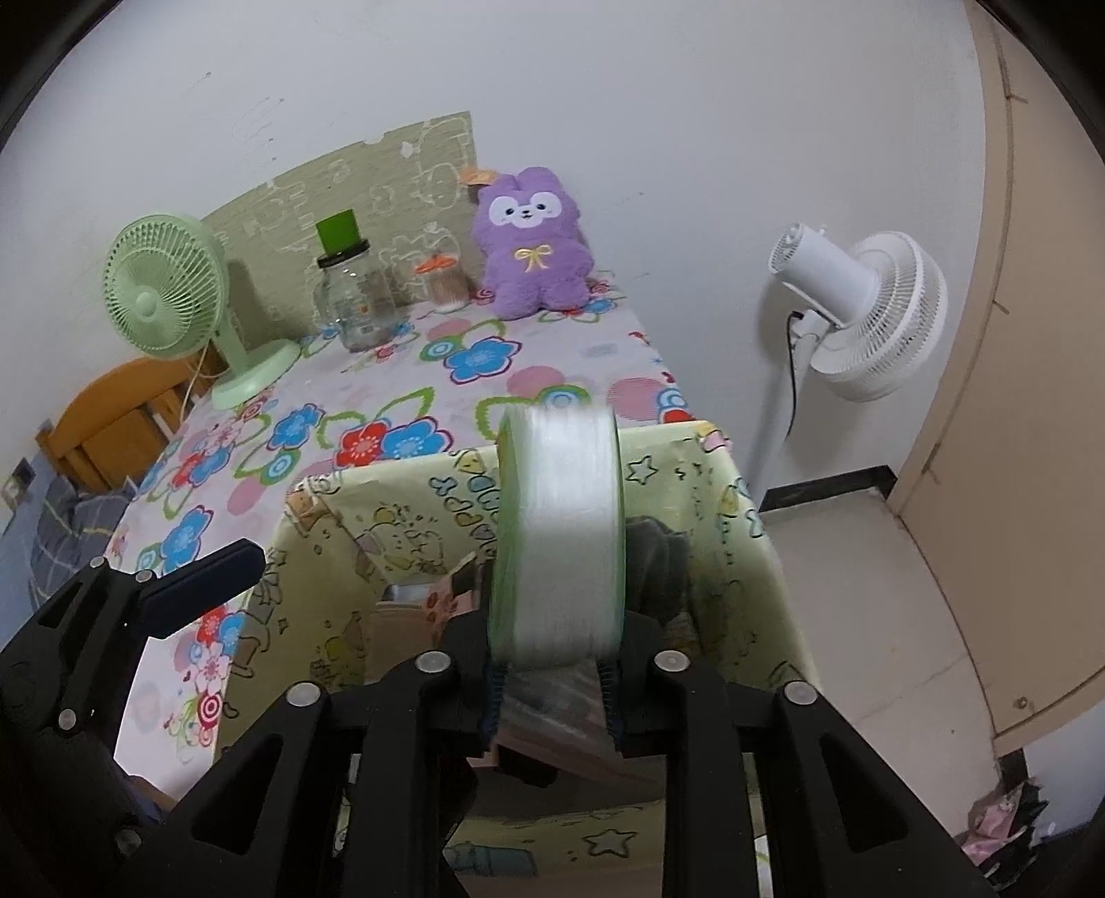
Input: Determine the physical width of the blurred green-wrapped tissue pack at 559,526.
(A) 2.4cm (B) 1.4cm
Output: (A) 2.4cm
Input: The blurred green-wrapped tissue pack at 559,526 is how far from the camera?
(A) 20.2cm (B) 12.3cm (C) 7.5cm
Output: (C) 7.5cm
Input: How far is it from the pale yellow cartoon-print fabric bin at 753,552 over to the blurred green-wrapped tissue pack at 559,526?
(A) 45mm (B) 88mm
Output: (B) 88mm
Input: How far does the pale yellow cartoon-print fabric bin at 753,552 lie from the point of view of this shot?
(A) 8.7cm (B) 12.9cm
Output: (B) 12.9cm
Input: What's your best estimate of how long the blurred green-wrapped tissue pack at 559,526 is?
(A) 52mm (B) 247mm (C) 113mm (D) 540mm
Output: (A) 52mm
